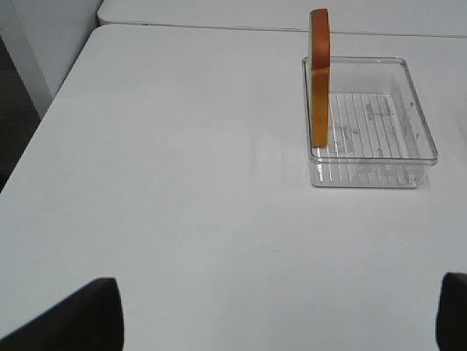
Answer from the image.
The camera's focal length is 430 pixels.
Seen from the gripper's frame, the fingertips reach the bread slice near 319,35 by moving 5 centimetres to the right, 6 centimetres up and 37 centimetres forward.
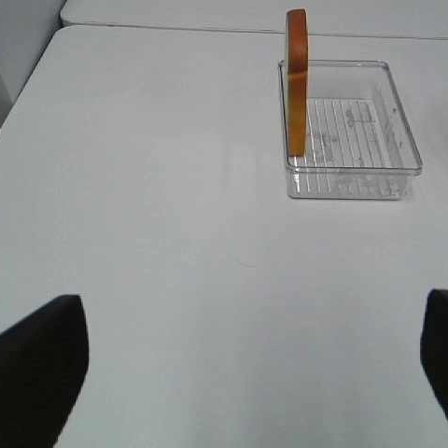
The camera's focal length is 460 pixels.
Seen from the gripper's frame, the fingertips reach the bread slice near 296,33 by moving 5 centimetres to the right, 7 centimetres up and 38 centimetres forward.
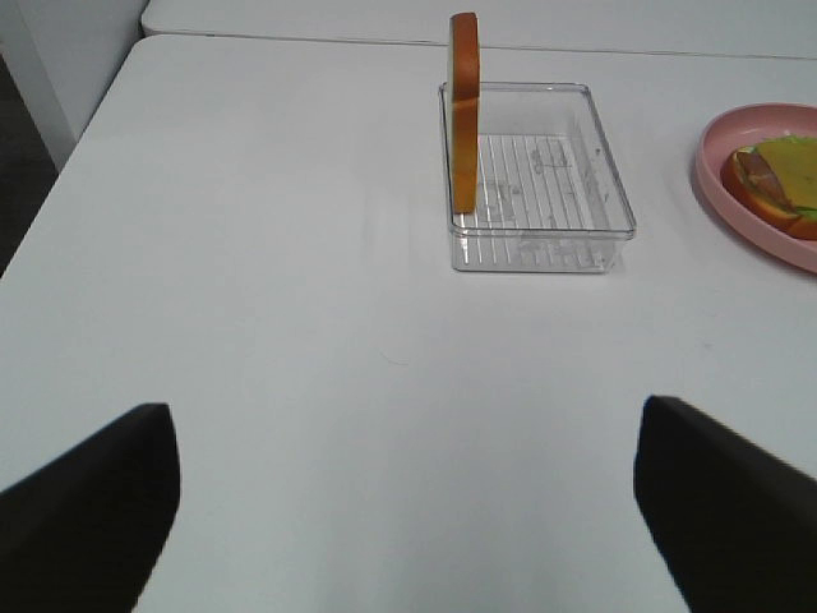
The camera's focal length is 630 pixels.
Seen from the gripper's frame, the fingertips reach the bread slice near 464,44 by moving 5 centimetres to the right, 7 centimetres up and 38 centimetres forward.
